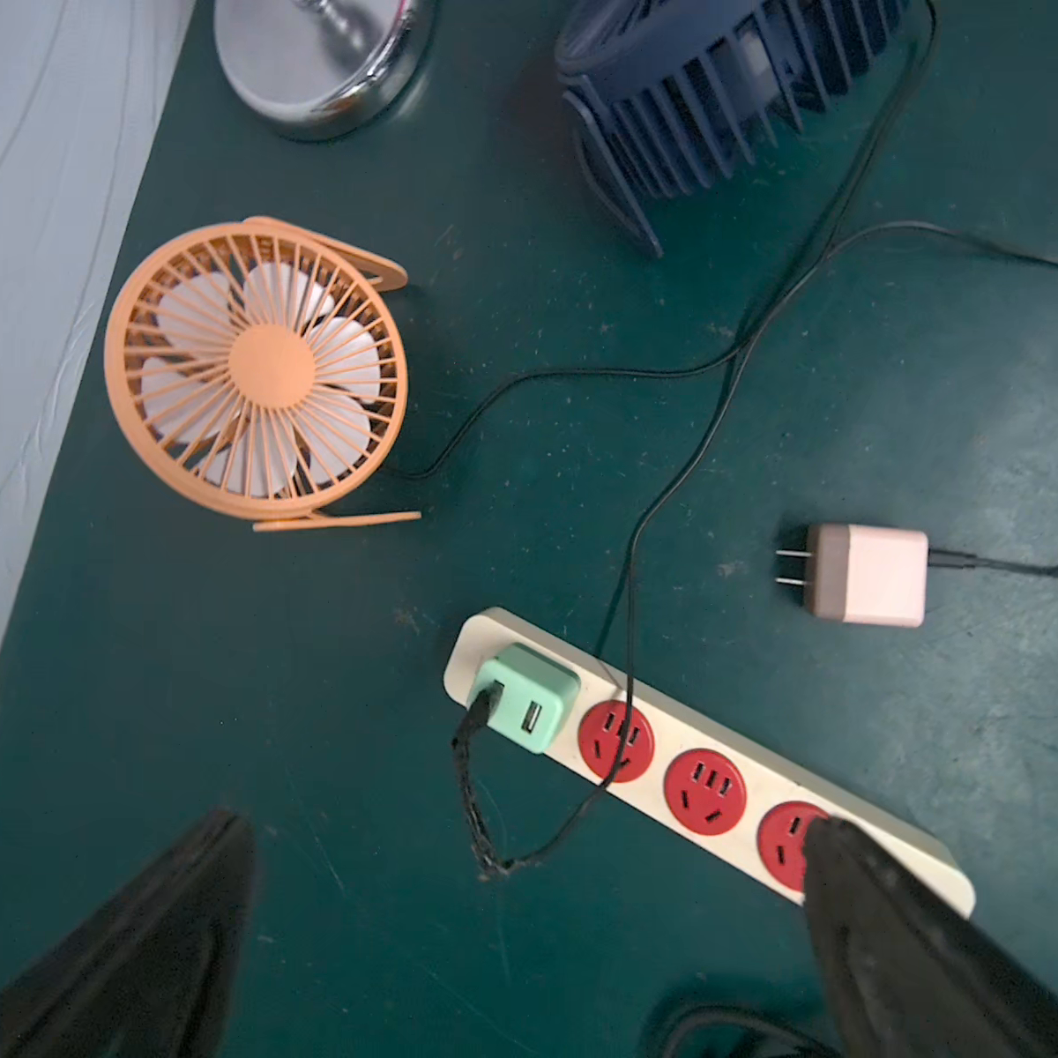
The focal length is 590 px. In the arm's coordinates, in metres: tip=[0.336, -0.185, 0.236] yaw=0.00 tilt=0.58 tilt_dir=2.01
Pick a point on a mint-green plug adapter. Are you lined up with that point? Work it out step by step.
Mint-green plug adapter: pixel (541, 685)
Where the gripper would land: (647, 638)
Gap right in the picture ~ -0.038 m
Gap up in the picture ~ -0.010 m
Picture right, in the arm's axes = (cos(yaw), sin(yaw)) = (cos(0.00), sin(0.00)) = (1.000, 0.000)
Picture up, in the arm's axes = (-sin(yaw), cos(yaw)) = (0.000, 1.000)
Move = gap right * picture right + gap up * picture up = -0.038 * (1.000, 0.000) + (-0.010) * (0.000, 1.000) = (-0.038, -0.010) m
Target = tip + move = (0.336, -0.185) + (-0.038, -0.010) = (0.298, -0.195) m
Length of the move = sqrt((-0.038)**2 + (-0.010)**2) = 0.039 m
Lined up (within 0.02 m)? 0.039 >= 0.02, so no
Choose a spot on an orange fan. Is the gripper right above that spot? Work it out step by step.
Orange fan: pixel (253, 346)
Where the gripper would land: (647, 638)
Gap right in the picture ~ -0.165 m
Gap up in the picture ~ 0.130 m
Picture right, in the arm's axes = (cos(yaw), sin(yaw)) = (cos(0.00), sin(0.00)) = (1.000, 0.000)
Picture up, in the arm's axes = (-sin(yaw), cos(yaw)) = (0.000, 1.000)
Move = gap right * picture right + gap up * picture up = -0.165 * (1.000, 0.000) + 0.130 * (0.000, 1.000) = (-0.165, 0.130) m
Target = tip + move = (0.336, -0.185) + (-0.165, 0.130) = (0.171, -0.055) m
Length of the move = sqrt((-0.165)**2 + 0.130**2) = 0.210 m
Lined up (within 0.02 m)? 0.210 >= 0.02, so no
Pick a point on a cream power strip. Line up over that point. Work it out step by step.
Cream power strip: pixel (724, 791)
Where the gripper would land: (647, 638)
Gap right in the picture ~ 0.036 m
Gap up in the picture ~ -0.060 m
Picture right, in the arm's axes = (cos(yaw), sin(yaw)) = (cos(0.00), sin(0.00)) = (1.000, 0.000)
Picture up, in the arm's axes = (-sin(yaw), cos(yaw)) = (0.000, 1.000)
Move = gap right * picture right + gap up * picture up = 0.036 * (1.000, 0.000) + (-0.060) * (0.000, 1.000) = (0.036, -0.060) m
Target = tip + move = (0.336, -0.185) + (0.036, -0.060) = (0.372, -0.245) m
Length of the move = sqrt(0.036**2 + (-0.060)**2) = 0.070 m
Lined up before moving (within 0.02 m)? 0.070 >= 0.02, so no
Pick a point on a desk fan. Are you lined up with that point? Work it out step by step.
Desk fan: pixel (676, 75)
Where the gripper would land: (647, 638)
Gap right in the picture ~ 0.023 m
Gap up in the picture ~ 0.201 m
Picture right, in the arm's axes = (cos(yaw), sin(yaw)) = (cos(0.00), sin(0.00)) = (1.000, 0.000)
Picture up, in the arm's axes = (-sin(yaw), cos(yaw)) = (0.000, 1.000)
Move = gap right * picture right + gap up * picture up = 0.023 * (1.000, 0.000) + 0.201 * (0.000, 1.000) = (0.023, 0.201) m
Target = tip + move = (0.336, -0.185) + (0.023, 0.201) = (0.359, 0.016) m
Length of the move = sqrt(0.023**2 + 0.201**2) = 0.202 m
Lined up (within 0.02 m)? 0.202 >= 0.02, so no
